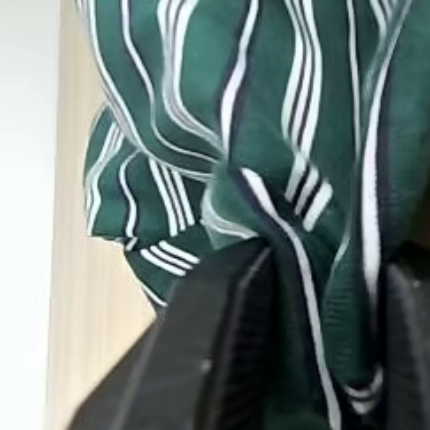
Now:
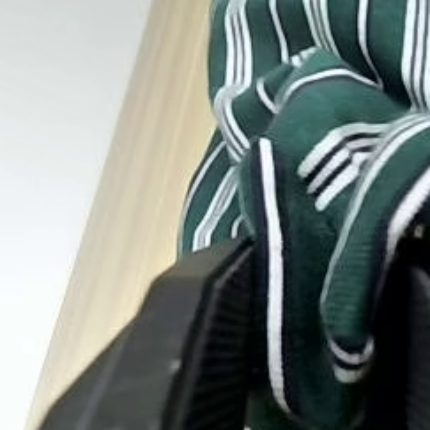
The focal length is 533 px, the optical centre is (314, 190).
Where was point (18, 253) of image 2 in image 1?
out of view
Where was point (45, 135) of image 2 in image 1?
out of view
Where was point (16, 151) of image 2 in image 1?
out of view
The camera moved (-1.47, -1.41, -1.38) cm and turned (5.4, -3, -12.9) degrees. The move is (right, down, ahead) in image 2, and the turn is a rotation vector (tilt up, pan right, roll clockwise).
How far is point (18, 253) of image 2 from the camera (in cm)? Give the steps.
Match in image 1: out of view, so can't triangulate
Depth by eye ≈ 65.6 cm
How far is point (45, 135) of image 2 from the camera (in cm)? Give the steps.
Match in image 1: out of view, so can't triangulate
Depth by eye ≈ 70.0 cm
